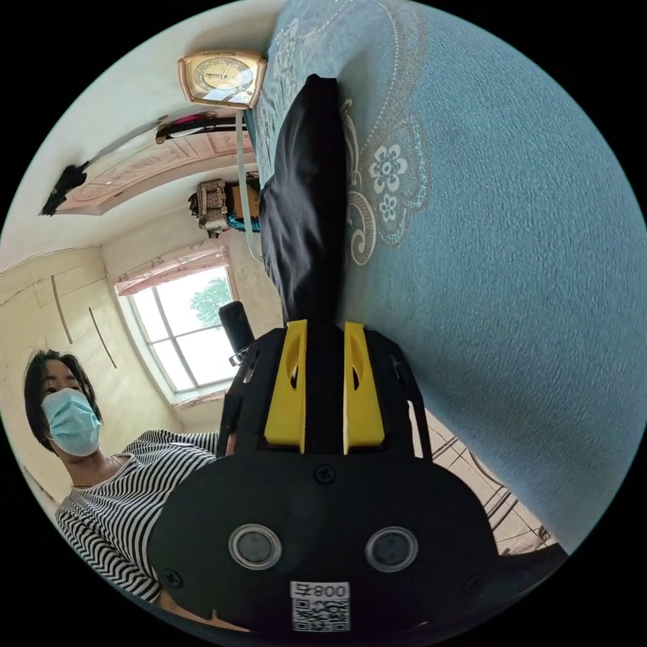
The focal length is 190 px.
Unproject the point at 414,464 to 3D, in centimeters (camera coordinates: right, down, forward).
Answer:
(2.7, 4.1, 4.6)

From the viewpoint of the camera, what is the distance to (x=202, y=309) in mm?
3081

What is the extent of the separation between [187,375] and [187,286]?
1.978 metres

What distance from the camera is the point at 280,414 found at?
0.219 ft

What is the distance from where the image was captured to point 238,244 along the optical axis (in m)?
2.690

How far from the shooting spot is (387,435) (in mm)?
61

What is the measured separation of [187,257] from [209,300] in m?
0.897

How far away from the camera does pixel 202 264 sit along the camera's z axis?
2.575 m

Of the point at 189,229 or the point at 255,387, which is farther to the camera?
the point at 189,229

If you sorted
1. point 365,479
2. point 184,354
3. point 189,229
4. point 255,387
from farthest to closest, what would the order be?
point 184,354 > point 189,229 > point 255,387 > point 365,479

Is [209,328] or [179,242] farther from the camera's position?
[209,328]

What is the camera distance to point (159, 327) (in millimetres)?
2827

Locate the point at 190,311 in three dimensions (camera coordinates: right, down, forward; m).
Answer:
(-2.551, -0.332, 3.000)

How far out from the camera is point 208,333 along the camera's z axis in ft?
11.052

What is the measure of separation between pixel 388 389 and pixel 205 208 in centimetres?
249.2

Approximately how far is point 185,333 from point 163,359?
853mm

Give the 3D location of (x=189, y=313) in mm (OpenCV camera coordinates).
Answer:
(-2575, -296, 3009)

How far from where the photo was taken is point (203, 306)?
306.0cm

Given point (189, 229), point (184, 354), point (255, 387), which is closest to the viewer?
point (255, 387)

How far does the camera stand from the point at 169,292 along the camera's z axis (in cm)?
267.0

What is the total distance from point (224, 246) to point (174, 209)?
3.434ft

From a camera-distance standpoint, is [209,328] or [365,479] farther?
[209,328]
